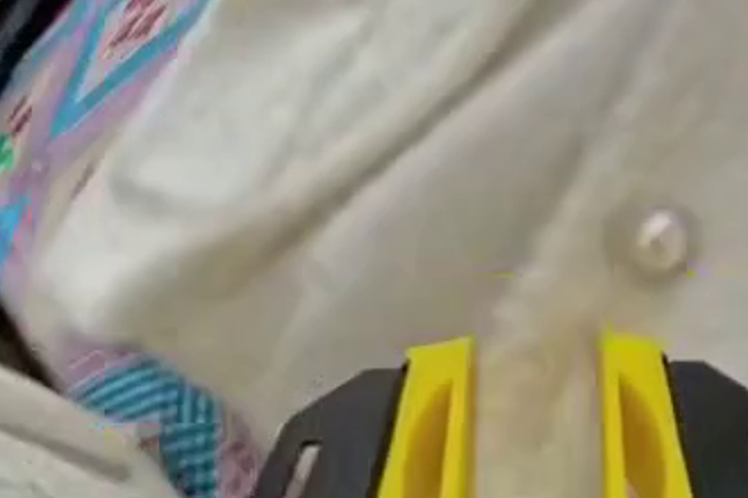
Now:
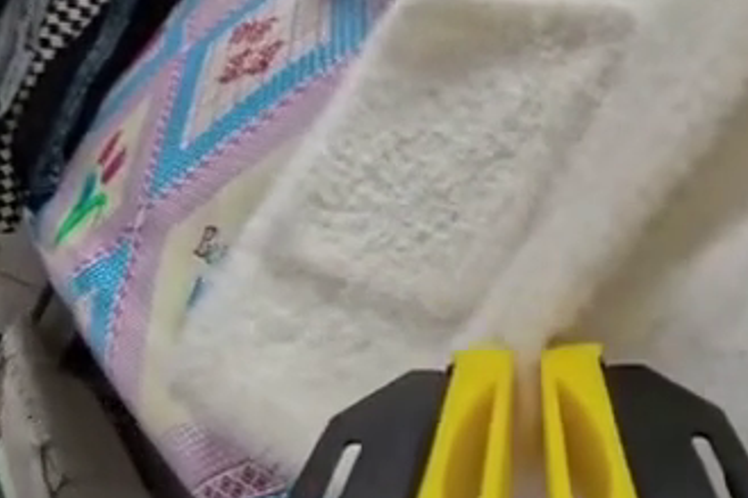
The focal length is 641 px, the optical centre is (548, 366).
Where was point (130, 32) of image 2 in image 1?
[45, 2]
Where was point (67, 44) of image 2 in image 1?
out of view
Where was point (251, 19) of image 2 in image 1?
out of view
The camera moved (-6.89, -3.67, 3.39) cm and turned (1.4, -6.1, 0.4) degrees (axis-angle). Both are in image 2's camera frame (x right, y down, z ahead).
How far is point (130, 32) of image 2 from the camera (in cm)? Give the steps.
Match in image 1: (45, 2)
Lens distortion: too large to triangulate
Depth by eye ≈ 72.7 cm
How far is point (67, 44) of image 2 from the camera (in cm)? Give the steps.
Match in image 1: out of view, so can't triangulate
Depth by eye ≈ 65.9 cm
